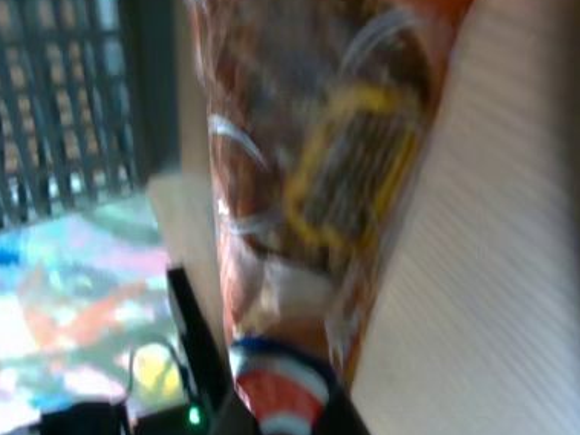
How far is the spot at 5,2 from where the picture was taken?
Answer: 33.2 cm
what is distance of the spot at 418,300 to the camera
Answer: 15.1 cm
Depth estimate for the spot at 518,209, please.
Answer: 10.9 cm
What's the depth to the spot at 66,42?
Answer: 36.6 cm
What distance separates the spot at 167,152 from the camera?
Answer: 47.0 cm
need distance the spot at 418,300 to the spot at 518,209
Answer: 5.0 cm
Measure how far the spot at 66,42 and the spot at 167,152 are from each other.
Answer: 13.5 cm
